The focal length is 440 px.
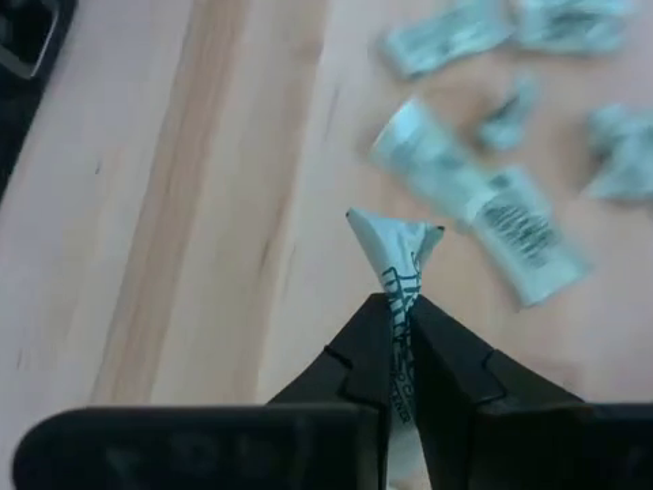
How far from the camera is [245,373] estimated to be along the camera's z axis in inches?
7.46

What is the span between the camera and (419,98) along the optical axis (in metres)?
0.217

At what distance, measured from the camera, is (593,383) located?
0.565 ft

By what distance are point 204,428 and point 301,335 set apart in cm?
15.8

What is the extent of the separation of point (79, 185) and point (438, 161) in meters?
0.172

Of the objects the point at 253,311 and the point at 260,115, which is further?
the point at 260,115

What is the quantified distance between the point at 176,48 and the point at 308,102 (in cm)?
7.9

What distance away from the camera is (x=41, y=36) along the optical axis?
231 mm

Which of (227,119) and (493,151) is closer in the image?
(493,151)

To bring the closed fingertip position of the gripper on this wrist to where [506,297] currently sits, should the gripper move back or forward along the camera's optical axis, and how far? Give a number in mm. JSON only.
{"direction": "forward", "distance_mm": 78}

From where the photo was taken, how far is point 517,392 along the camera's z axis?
0.061 meters

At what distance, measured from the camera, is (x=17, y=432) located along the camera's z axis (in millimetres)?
194

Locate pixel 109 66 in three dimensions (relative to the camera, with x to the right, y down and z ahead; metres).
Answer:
(-0.113, -0.094, 0.241)

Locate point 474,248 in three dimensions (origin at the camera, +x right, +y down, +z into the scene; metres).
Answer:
(0.066, 0.001, 0.193)

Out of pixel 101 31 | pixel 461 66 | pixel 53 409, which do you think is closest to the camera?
pixel 53 409

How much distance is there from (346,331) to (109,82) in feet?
0.713

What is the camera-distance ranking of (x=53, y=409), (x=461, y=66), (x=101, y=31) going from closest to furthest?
(x=53, y=409) → (x=461, y=66) → (x=101, y=31)

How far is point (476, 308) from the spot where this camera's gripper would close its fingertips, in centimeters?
9.0

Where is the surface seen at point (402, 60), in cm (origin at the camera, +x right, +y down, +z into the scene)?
(3.8, -9.3, 22.0)

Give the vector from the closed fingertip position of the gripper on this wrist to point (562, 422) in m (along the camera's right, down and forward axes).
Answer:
(0.002, -0.001, -0.068)

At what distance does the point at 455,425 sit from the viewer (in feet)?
0.227

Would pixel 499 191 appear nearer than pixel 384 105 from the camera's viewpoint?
Yes

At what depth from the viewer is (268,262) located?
0.662 feet

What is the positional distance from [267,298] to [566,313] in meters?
0.129

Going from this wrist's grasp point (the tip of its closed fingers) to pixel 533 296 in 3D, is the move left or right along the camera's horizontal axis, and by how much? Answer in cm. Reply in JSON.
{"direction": "right", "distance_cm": 6.8}

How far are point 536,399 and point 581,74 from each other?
21.1cm

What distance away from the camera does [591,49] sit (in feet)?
0.680
